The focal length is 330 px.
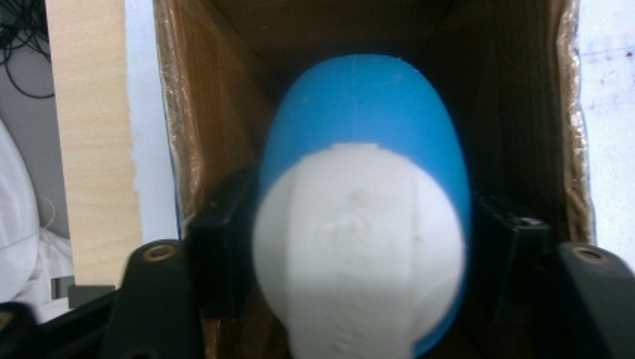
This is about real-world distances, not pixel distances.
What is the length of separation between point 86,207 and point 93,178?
0.088 feet

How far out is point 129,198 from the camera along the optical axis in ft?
0.909

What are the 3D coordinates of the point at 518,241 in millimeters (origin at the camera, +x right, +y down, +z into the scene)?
(43, 13, 69)

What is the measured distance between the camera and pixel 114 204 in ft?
0.919

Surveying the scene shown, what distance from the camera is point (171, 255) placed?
0.222 feet

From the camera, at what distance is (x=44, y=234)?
3.225ft

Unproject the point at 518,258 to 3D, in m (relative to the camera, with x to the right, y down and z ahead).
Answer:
(0.044, 0.017, 0.070)

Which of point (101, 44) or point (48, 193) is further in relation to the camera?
point (48, 193)

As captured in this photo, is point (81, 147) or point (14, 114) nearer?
point (81, 147)

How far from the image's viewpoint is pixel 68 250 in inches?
38.77

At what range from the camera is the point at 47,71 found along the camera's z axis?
3.309ft

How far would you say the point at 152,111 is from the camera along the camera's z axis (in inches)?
10.43

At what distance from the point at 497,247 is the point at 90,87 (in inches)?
13.04

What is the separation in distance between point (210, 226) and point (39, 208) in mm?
1282

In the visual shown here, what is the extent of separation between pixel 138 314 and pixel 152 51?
0.267 m

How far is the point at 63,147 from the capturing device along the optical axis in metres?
0.288

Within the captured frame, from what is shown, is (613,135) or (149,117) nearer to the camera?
(613,135)
